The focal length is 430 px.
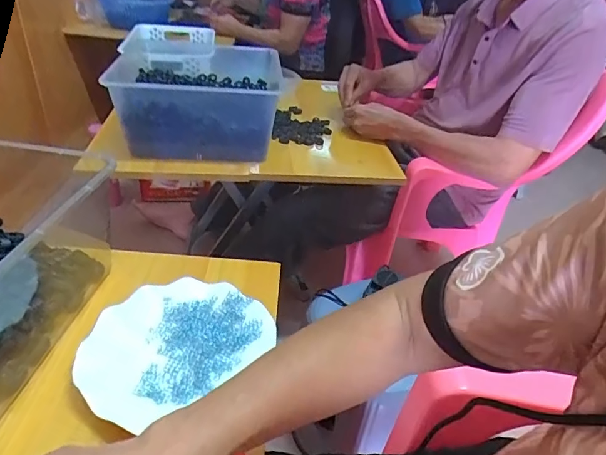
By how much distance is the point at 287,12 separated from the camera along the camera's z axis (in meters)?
1.436

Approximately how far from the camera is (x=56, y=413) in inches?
15.19

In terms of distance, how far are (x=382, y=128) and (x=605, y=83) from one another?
1.543 ft

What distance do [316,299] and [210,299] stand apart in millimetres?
380

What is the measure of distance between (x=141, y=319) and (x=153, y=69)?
0.636 metres

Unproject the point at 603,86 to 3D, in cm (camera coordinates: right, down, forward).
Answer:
(62.3, -29.3, 89.5)

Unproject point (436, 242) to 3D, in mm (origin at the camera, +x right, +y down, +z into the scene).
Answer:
(333, 37, 1076)

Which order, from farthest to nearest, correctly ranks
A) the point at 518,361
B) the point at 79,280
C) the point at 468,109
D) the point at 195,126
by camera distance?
the point at 468,109 > the point at 195,126 > the point at 79,280 > the point at 518,361

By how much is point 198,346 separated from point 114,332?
8.7cm

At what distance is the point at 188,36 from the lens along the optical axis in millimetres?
1140

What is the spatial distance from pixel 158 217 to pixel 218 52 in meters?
0.655

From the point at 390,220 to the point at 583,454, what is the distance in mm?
801

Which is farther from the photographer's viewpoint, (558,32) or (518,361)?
(558,32)

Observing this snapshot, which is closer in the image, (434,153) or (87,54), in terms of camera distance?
(434,153)

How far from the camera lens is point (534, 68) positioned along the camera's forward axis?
85.5 centimetres

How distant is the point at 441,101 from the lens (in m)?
1.043

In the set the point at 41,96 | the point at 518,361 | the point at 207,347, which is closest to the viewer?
the point at 518,361

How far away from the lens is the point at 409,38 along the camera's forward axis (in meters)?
1.865

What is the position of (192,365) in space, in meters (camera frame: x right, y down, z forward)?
(-0.110, 0.137, 0.430)

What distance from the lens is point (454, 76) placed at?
1157 millimetres

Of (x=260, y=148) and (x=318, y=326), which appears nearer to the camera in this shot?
(x=318, y=326)

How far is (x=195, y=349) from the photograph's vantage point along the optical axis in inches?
17.45

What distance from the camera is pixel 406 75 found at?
3.868 ft
